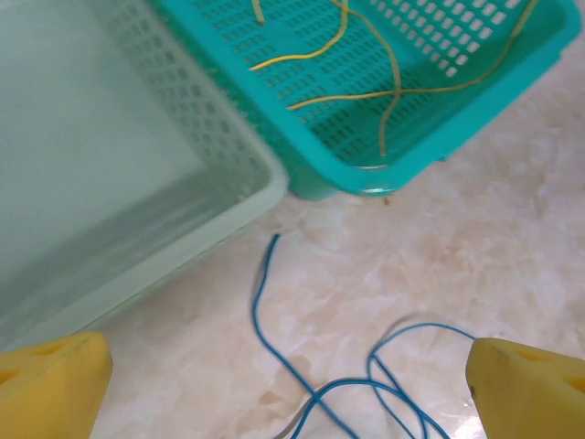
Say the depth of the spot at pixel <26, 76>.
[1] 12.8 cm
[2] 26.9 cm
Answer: 2
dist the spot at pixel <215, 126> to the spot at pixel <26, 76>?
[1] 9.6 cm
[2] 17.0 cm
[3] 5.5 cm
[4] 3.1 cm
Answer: 2
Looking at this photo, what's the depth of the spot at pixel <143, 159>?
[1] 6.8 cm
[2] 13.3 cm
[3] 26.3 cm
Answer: 3
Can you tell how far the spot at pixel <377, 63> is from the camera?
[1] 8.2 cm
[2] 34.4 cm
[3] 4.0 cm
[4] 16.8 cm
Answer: 2
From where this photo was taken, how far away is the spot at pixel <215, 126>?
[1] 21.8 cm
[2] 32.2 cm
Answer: 1
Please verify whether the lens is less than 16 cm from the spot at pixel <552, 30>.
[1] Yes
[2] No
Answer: 2
